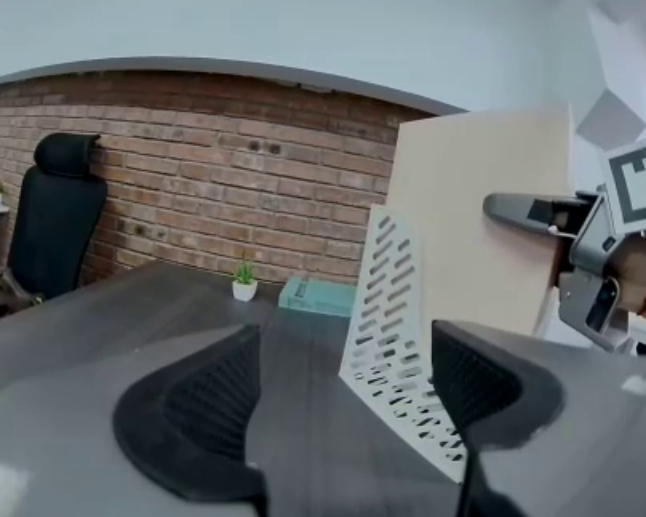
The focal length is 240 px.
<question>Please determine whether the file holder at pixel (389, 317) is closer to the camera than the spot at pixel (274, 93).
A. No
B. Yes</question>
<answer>B.</answer>
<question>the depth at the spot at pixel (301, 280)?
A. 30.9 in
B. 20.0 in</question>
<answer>A.</answer>
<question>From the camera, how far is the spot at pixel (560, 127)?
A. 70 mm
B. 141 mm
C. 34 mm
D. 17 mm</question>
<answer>B.</answer>
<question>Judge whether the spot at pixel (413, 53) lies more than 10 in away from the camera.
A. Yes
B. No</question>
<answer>A.</answer>
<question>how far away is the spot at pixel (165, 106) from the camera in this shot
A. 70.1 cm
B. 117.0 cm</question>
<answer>A.</answer>
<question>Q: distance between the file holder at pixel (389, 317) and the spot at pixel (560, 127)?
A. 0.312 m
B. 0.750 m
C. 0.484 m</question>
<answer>A.</answer>
